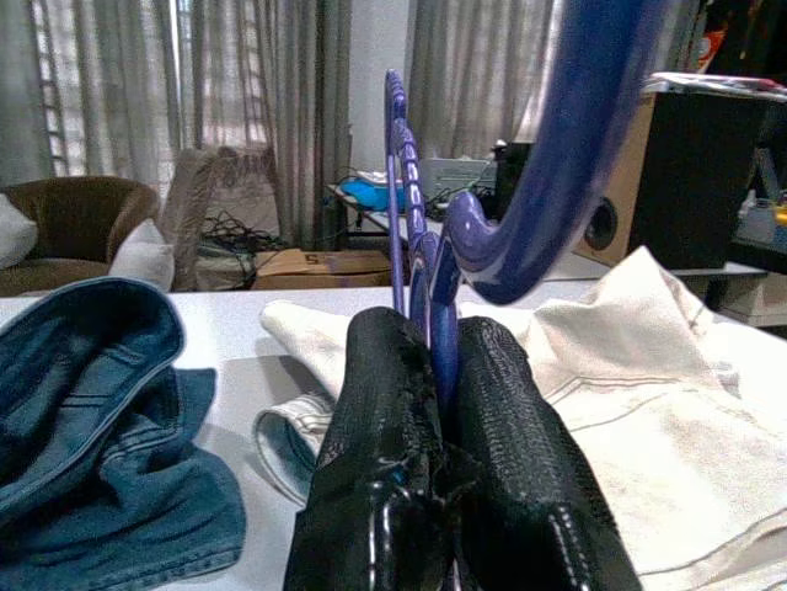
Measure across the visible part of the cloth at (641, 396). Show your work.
True size ≈ 19.3 cm
Edge pixels: (578, 302), (745, 550)
Apparent size = √((745 - 578)² + (550 - 302)²) = 299 px
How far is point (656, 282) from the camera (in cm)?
39.6
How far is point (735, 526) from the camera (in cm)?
24.4
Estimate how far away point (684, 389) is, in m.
0.352
